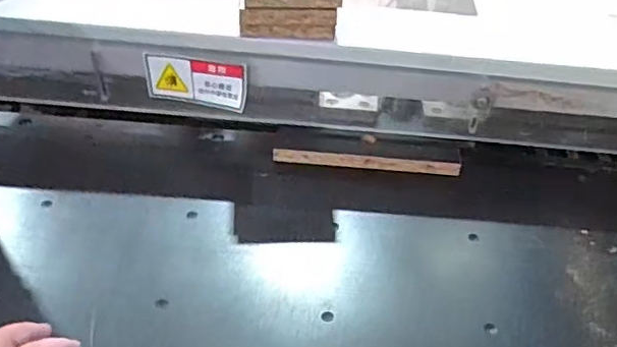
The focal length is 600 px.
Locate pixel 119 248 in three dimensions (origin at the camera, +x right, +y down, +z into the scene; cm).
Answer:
(-16.3, 6.6, 53.0)

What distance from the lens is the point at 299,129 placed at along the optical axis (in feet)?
2.145

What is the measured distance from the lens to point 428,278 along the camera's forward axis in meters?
0.507

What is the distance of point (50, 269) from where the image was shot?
0.512 meters

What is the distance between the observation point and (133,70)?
0.632 metres

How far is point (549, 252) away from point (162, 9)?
49.0cm

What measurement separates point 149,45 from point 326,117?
194 millimetres

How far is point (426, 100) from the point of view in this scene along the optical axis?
2.212 feet

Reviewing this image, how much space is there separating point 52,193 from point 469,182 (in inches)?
16.55

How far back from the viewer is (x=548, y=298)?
49.0cm

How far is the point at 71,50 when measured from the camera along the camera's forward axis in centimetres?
63.6

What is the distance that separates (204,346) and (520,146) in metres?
0.398

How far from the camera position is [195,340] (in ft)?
1.477

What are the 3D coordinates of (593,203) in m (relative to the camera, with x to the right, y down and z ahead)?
(0.307, 0.031, 0.624)

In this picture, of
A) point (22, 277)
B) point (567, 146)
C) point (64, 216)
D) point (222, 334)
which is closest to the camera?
point (222, 334)

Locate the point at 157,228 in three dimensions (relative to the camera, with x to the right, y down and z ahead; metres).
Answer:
(-0.135, 0.050, 0.548)

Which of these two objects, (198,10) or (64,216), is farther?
(198,10)

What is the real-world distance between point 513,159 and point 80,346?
0.458 metres

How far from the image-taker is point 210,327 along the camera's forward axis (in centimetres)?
46.0

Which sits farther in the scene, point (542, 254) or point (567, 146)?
point (567, 146)

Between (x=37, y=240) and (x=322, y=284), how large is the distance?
25.4cm

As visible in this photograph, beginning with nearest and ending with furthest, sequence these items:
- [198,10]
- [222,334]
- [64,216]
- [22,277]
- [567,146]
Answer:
1. [222,334]
2. [22,277]
3. [64,216]
4. [567,146]
5. [198,10]

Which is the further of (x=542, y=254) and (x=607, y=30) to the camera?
(x=607, y=30)
